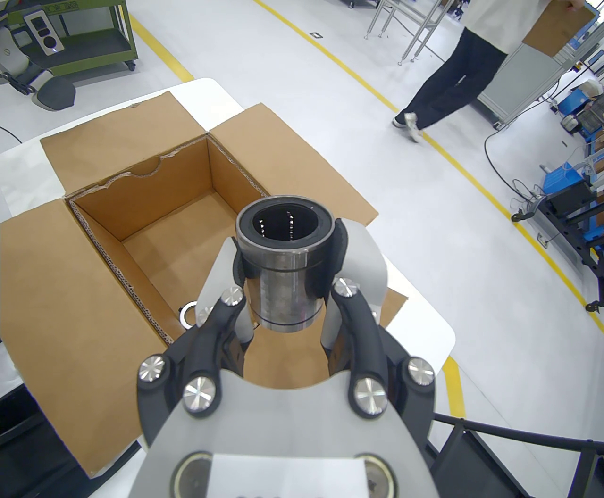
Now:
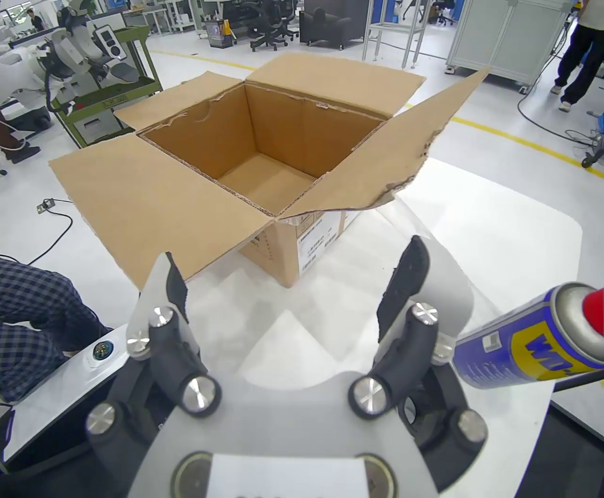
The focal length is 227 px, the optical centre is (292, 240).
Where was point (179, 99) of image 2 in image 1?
[124, 147]
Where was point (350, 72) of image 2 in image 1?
[317, 179]
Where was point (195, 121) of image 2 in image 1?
[140, 177]
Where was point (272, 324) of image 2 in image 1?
hidden
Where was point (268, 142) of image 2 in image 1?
[224, 191]
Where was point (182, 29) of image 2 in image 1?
out of view
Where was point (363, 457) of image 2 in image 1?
on the gripper
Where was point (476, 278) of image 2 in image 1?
hidden
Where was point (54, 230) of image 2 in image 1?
out of view
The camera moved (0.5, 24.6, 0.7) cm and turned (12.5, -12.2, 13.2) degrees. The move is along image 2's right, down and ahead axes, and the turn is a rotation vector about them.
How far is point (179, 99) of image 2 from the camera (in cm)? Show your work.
Same point in image 1: (124, 147)
Lens distortion: small
Corrected for the turn = (124, 147) rotated by (-12.5, 12.2, -13.2) degrees = (186, 237)
Disparity in y = 237 − 99 = 138 px
Pixels from centre = 237 − 240 = -3 px
Depth = (focal length × move down − pixels from centre × move ahead) ÷ disparity = (227 × 24.6 − (-3) × 0.7) ÷ 138 = (5584.2 − (-2.1)) ÷ 138 = 5586.3 ÷ 138 = 40.5 cm
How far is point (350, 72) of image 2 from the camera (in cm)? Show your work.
Same point in image 1: (317, 179)
Lens distortion: too large to triangulate
Depth ≈ 36.3 cm
